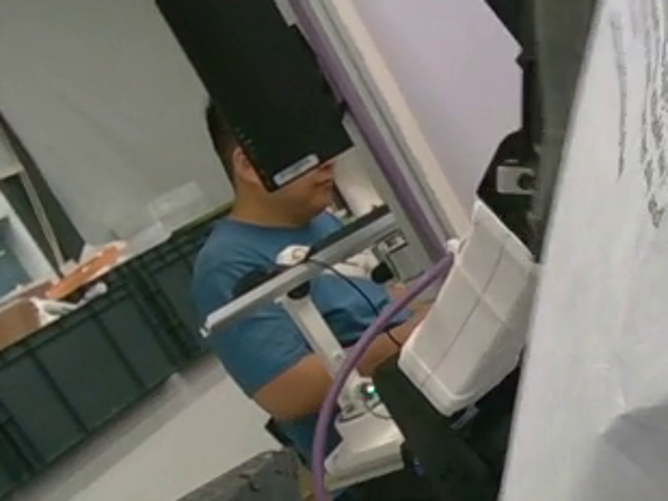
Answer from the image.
Q: Pick the nearer of pixel 377,495 and pixel 156,59. Tell me briefly.
A: Going with pixel 377,495.
Q: Camera-to-pixel 139,247 range? Tell me briefly.
A: Estimated at 9.9 ft.
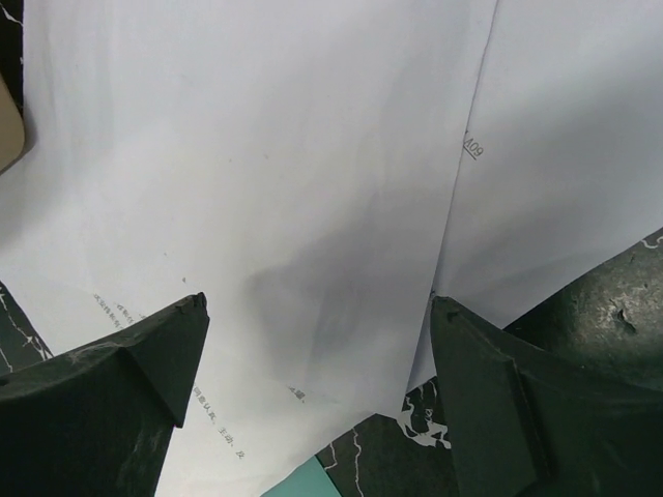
Q: Pick the nearer of pixel 122,438 and pixel 34,286. Tell me briefly.
A: Going with pixel 122,438.
Q: Camera-to-pixel 519,323 range? Tell me briefly.
A: Estimated at 0.5 ft.
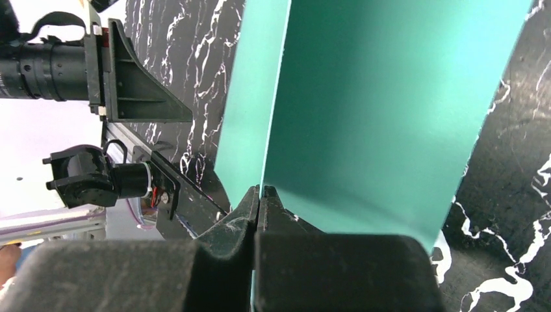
Q: Pick the nearer of pixel 516,154 and pixel 180,49. Tell me briefly.
A: Going with pixel 516,154.
Q: Camera-to-pixel 498,172 range? Tell me briefly.
A: Estimated at 0.6 ft.
